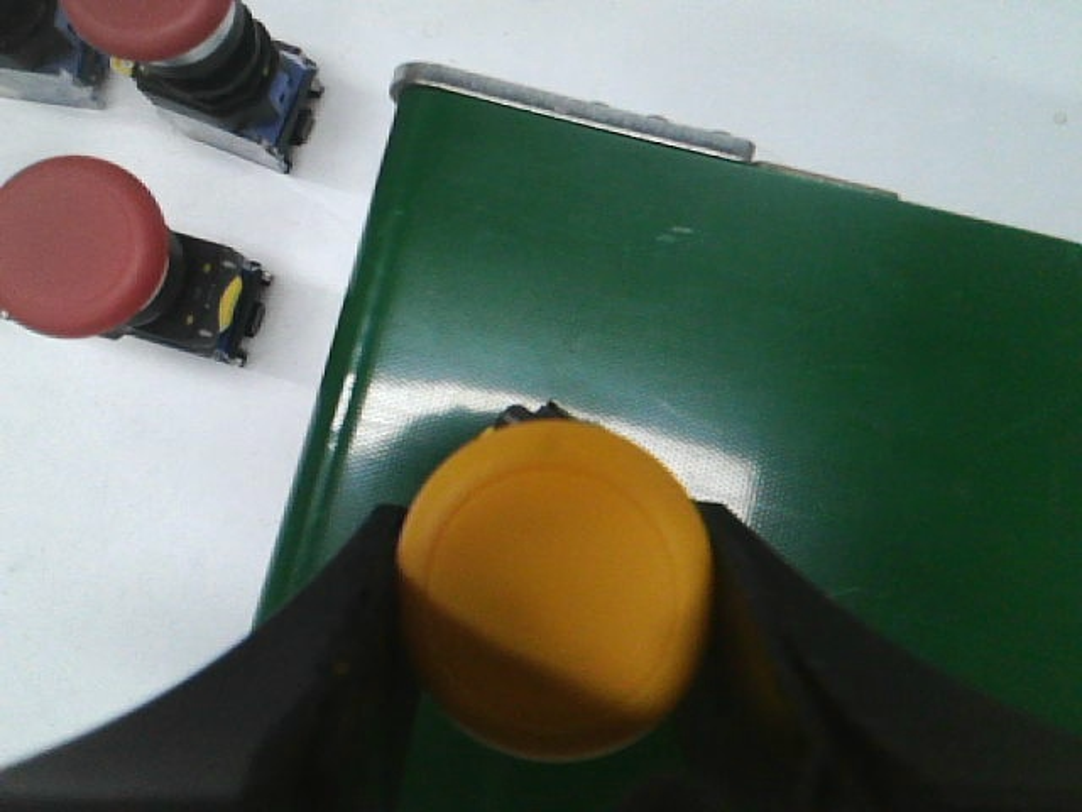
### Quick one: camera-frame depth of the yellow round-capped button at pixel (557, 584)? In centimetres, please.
Around 9.9 cm.

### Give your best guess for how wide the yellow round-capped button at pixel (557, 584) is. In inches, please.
Around 1.5 in, I'd say.

